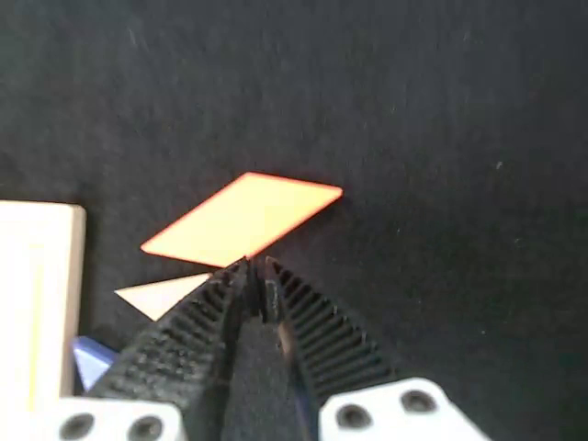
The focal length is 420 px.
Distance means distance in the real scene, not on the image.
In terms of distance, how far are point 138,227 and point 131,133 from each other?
0.037m

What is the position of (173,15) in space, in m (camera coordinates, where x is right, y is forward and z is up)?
(-0.046, 0.165, 0.079)

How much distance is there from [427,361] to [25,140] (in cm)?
17.7

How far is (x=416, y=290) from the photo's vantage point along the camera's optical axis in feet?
0.503

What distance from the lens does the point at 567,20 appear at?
154 millimetres

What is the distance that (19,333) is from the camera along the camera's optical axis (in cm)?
16.0

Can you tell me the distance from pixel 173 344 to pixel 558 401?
13.8 centimetres

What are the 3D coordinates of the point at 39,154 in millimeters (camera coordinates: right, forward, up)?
(-99, 167, 24)

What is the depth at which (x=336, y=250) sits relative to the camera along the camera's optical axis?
0.512ft

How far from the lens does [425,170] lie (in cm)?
15.5

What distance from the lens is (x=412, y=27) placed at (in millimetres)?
158

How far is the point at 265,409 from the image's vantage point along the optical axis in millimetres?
156

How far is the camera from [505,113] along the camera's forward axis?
15.4 cm

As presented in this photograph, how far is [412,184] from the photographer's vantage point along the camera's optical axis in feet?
0.509

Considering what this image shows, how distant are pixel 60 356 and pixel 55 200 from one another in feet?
0.196

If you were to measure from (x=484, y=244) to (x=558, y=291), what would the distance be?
0.030 meters

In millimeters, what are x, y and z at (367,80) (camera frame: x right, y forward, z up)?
(30, 158, 51)
